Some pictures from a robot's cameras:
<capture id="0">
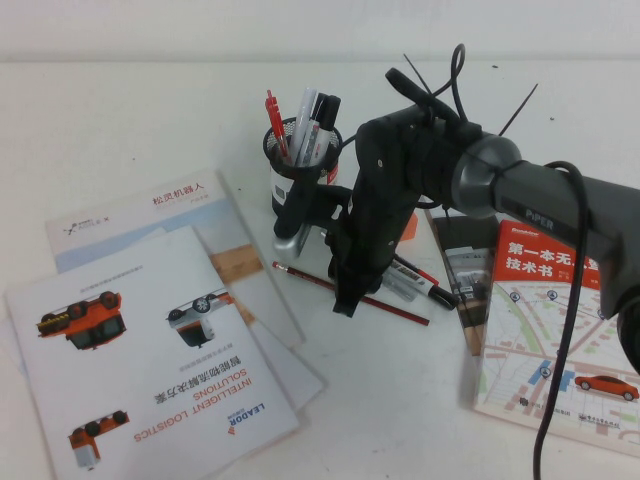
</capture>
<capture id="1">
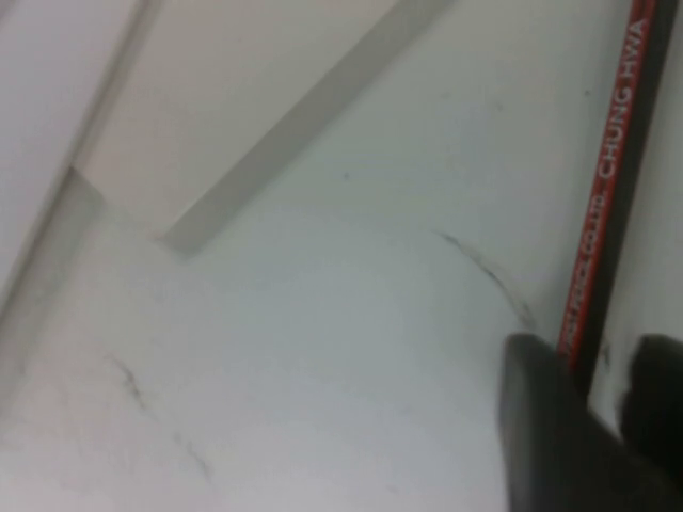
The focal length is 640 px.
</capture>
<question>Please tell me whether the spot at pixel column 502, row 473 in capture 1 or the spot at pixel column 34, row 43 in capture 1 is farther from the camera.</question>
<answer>spot at pixel column 34, row 43 in capture 1</answer>
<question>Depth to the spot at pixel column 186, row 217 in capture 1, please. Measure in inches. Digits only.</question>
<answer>4.6</answer>
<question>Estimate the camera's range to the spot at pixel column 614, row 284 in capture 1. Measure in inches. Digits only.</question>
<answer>4.9</answer>
